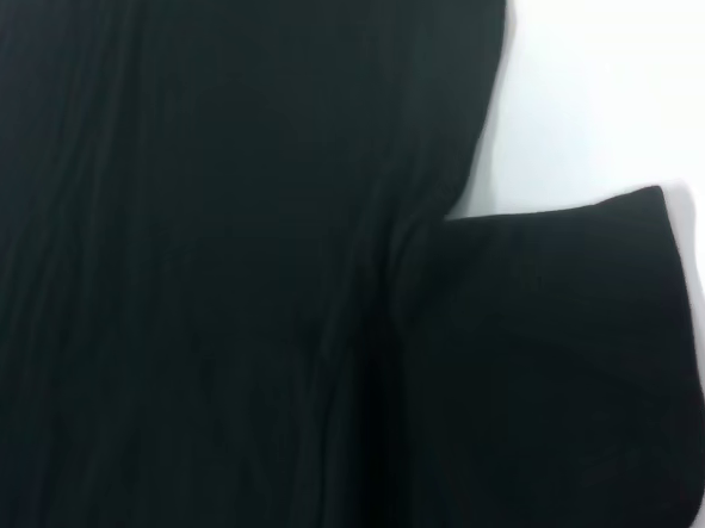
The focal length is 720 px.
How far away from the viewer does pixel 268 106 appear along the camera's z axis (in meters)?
0.351

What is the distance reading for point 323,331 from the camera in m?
0.279

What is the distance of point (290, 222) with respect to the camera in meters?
0.312

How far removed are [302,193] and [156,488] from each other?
13.5 cm

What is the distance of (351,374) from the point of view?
0.265 meters

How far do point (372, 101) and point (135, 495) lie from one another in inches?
7.56

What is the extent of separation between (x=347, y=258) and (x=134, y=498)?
130 millimetres

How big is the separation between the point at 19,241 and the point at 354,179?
0.222 meters

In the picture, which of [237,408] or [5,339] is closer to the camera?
[237,408]

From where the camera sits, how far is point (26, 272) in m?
0.400

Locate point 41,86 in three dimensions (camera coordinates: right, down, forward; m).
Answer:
(-0.201, -0.115, 0.475)

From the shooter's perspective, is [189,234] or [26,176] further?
[26,176]

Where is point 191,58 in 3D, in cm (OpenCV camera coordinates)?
(-8.8, -11.3, 40.3)

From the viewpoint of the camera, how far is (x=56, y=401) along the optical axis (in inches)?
13.56

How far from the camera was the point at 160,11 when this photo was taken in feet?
1.441

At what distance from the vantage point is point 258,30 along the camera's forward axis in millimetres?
382

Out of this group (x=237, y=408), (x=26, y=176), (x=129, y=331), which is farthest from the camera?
(x=26, y=176)
